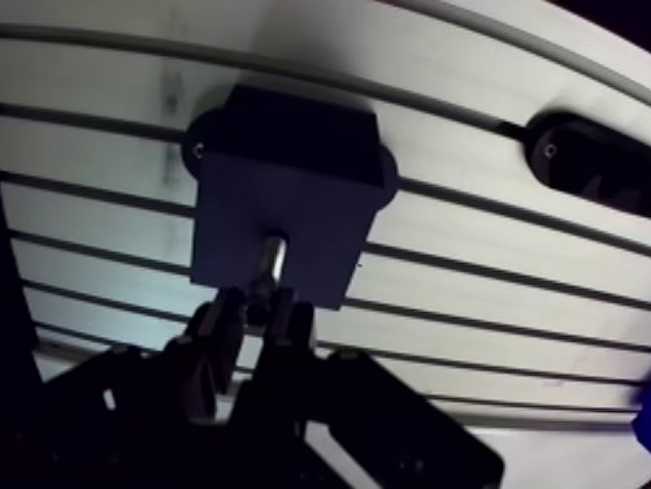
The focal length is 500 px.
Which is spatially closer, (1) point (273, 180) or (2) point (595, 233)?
(1) point (273, 180)

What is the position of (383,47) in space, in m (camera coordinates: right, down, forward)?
(0.028, -0.096, 0.228)

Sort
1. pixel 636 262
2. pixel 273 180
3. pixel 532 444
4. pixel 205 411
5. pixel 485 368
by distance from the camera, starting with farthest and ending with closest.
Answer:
pixel 532 444
pixel 485 368
pixel 636 262
pixel 273 180
pixel 205 411

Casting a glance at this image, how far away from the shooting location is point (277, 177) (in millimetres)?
195

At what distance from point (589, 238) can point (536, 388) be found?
0.176 m

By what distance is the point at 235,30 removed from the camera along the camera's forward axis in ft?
0.731

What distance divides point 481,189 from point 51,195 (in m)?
0.268

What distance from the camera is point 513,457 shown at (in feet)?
1.587

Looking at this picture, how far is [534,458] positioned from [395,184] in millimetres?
403

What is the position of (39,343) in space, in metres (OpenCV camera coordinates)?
(-0.255, 0.086, 0.385)

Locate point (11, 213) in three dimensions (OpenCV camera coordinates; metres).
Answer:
(-0.219, -0.022, 0.296)

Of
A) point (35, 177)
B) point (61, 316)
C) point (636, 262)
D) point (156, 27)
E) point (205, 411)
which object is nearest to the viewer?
point (205, 411)

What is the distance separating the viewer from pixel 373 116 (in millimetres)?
247

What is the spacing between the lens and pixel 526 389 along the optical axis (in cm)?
41.1

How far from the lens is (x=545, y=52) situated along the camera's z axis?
22.8 centimetres

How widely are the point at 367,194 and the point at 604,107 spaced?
155 millimetres

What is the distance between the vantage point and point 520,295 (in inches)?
13.14

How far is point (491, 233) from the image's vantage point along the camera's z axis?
29.9cm

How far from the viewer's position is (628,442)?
0.477 meters

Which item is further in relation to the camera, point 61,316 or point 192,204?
point 61,316

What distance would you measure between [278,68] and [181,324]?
0.207m

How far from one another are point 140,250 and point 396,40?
206mm

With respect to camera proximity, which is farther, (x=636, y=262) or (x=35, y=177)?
(x=636, y=262)
